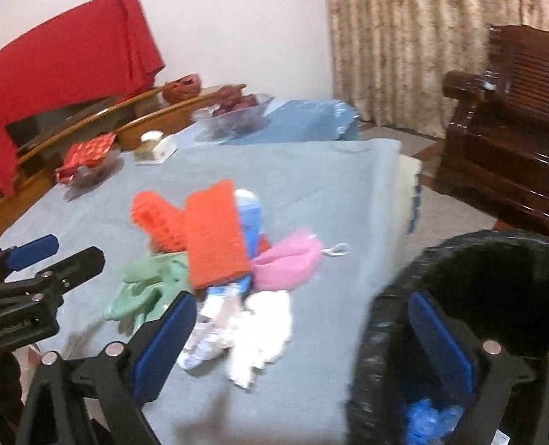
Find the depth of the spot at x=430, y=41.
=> about 56.0 inches
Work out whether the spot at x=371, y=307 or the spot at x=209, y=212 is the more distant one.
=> the spot at x=209, y=212
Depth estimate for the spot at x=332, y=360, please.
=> about 7.7 inches
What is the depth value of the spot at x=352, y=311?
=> about 8.8 inches
